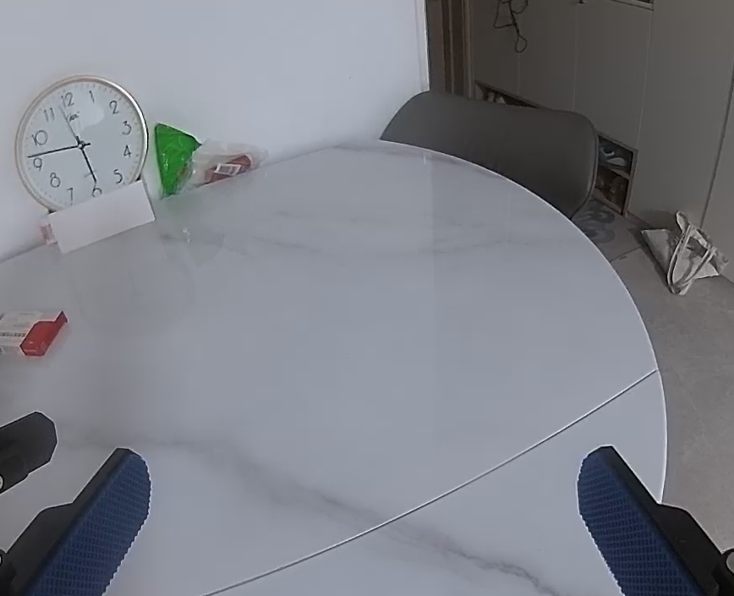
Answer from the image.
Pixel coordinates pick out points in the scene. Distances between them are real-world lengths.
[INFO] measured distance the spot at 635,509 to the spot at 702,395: 64.4 in
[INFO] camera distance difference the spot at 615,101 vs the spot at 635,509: 73.0 in
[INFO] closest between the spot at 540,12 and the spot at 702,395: the spot at 702,395
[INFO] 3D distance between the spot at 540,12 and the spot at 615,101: 22.9 in
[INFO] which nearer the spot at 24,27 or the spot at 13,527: the spot at 13,527
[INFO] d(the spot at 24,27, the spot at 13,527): 30.8 in
